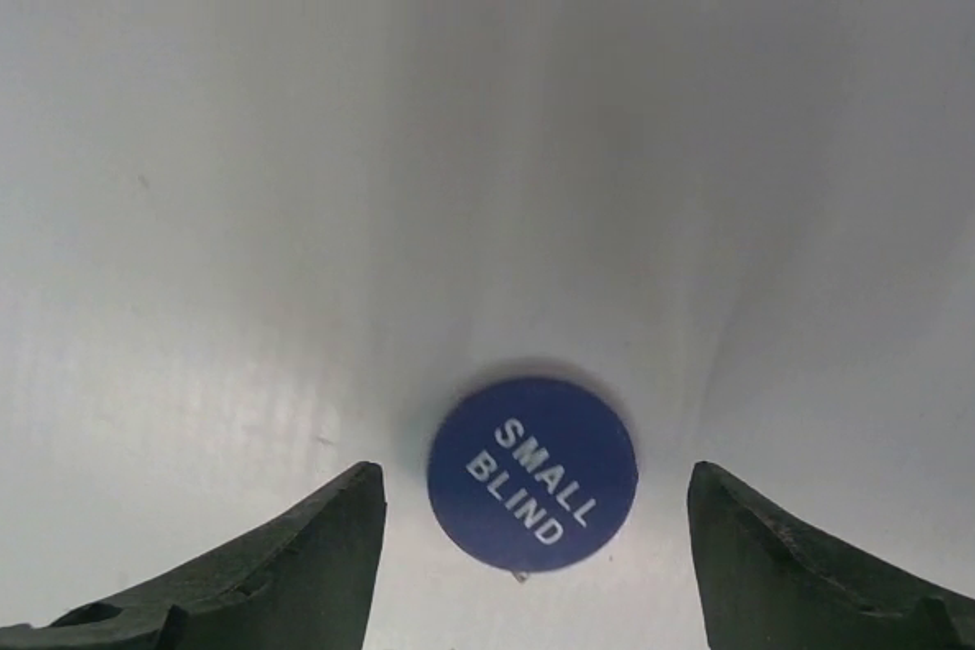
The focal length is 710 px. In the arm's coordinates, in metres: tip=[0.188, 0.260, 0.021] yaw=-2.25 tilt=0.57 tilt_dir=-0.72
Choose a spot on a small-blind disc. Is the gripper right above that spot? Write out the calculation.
Small-blind disc: pixel (532, 458)
Spot straight below the gripper: (536, 458)
Error right in the picture ≈ -0.001 m
Error up in the picture ≈ 0.000 m
Picture right, in the arm's axes = (cos(yaw), sin(yaw)) = (cos(-2.25), sin(-2.25)) = (-0.628, -0.778)
Picture up, in the arm's axes = (-sin(yaw), cos(yaw)) = (0.778, -0.628)
Move = error right × picture right + error up × picture up = -0.001 × (-0.628, -0.778) + 0.000 × (0.778, -0.628) = (0.001, 0.001) m
Target = tip + move = (0.188, 0.260) + (0.001, 0.001) = (0.189, 0.261) m
Length of the move = √(0.001² + 0.001²) = 0.001 m
Lined up (within 0.02 m)? 0.001 < 0.02, so yes
